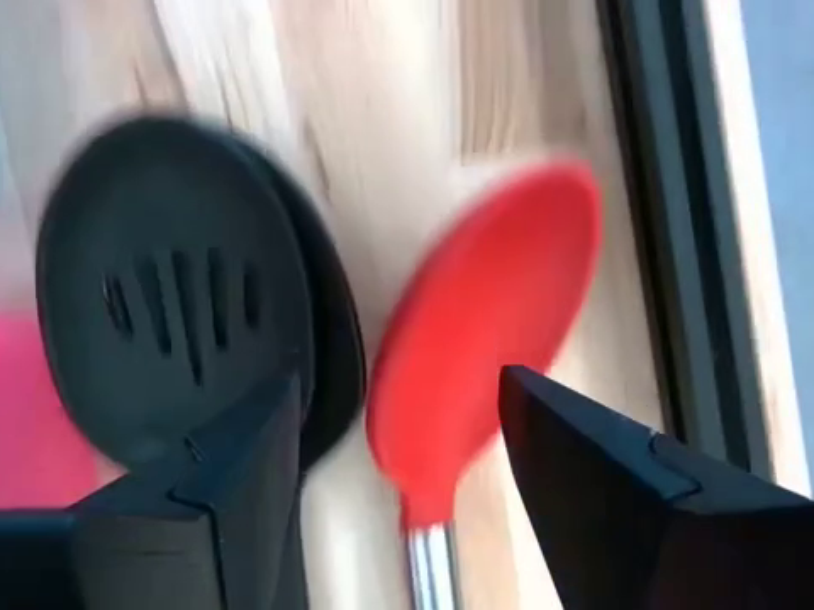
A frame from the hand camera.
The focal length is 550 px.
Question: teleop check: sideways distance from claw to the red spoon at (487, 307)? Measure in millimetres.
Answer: right by 22 millimetres

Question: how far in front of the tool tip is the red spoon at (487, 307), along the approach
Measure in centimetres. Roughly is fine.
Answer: about 3 centimetres

